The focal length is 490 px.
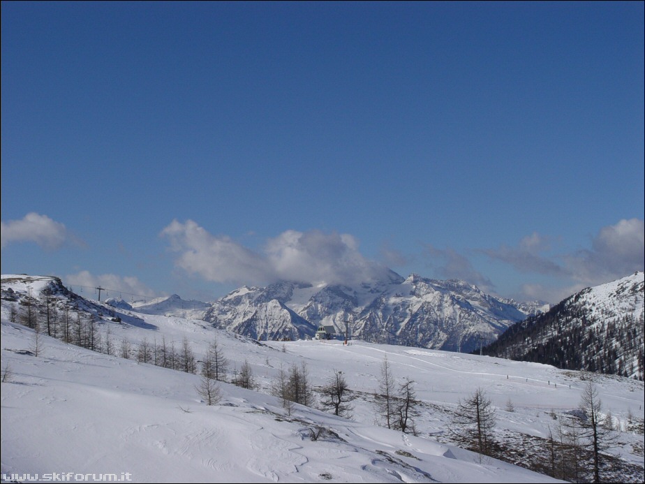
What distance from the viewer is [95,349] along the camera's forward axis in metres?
76.8

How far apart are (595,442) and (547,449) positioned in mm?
9590

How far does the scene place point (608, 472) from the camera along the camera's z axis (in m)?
47.2

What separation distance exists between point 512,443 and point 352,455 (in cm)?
3709

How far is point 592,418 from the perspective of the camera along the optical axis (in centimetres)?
4491

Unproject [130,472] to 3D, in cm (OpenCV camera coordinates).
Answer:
(-748, 896, 1906)

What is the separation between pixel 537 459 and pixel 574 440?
19.0ft

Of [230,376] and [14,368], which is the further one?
[230,376]

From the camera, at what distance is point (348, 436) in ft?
102

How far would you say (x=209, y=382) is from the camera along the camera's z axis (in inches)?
1737

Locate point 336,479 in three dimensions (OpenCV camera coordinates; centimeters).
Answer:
(55, 951, 1962)

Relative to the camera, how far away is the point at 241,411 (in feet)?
104

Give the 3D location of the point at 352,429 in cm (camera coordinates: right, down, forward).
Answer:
(222, 1369, 3584)

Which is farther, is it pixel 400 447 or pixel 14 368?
pixel 14 368

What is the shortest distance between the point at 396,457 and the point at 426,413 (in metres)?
42.7

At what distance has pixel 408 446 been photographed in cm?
3142

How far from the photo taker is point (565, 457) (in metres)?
47.3

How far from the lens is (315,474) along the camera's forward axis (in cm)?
2008

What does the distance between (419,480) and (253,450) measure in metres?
7.49

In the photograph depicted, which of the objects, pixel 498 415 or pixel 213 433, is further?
pixel 498 415

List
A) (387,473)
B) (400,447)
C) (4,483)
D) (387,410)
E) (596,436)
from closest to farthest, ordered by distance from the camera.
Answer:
1. (4,483)
2. (387,473)
3. (400,447)
4. (596,436)
5. (387,410)

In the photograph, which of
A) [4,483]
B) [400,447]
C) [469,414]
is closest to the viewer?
[4,483]

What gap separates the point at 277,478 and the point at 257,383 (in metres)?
55.2
